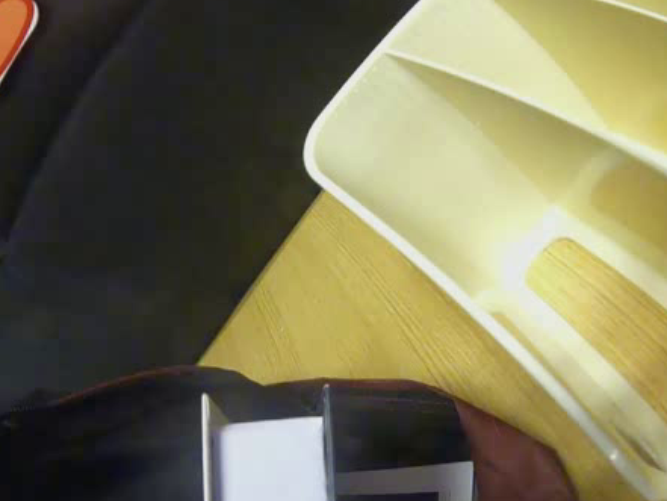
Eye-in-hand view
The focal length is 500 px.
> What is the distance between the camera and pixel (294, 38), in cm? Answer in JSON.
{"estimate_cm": 45.0}
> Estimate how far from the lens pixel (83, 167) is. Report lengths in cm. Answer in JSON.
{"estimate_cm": 42.4}
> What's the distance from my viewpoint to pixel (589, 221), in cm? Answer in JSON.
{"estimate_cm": 29.7}
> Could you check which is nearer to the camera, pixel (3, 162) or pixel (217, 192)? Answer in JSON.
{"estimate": "pixel (3, 162)"}
